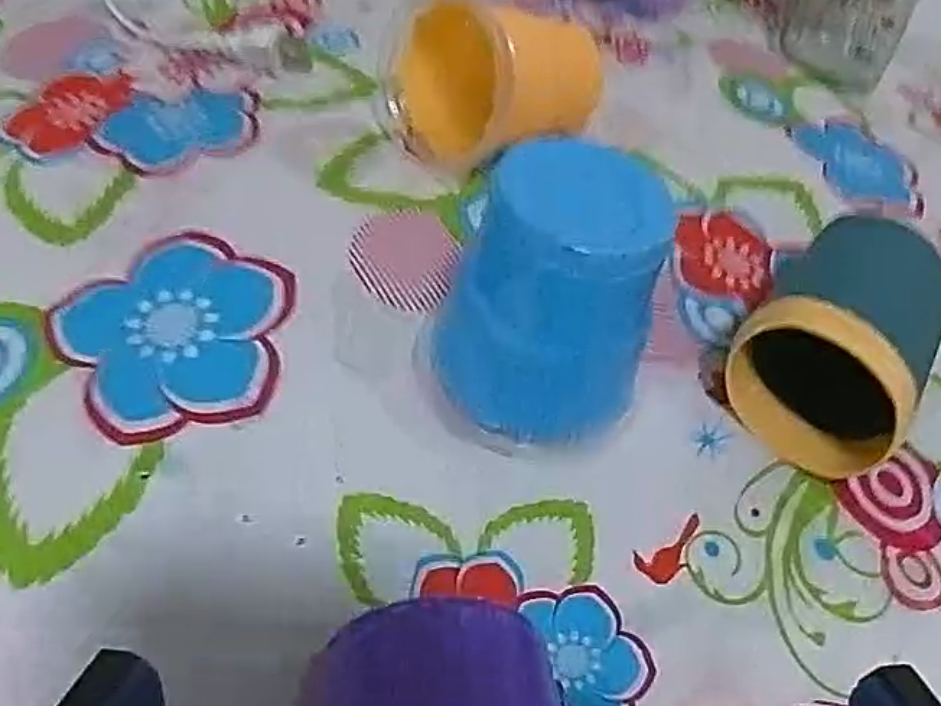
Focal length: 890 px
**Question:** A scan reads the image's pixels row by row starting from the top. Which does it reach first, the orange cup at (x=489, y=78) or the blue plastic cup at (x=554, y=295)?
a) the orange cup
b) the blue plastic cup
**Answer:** a)

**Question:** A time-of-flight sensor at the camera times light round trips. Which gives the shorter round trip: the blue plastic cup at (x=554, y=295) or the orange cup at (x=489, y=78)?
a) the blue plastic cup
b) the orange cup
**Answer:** a)

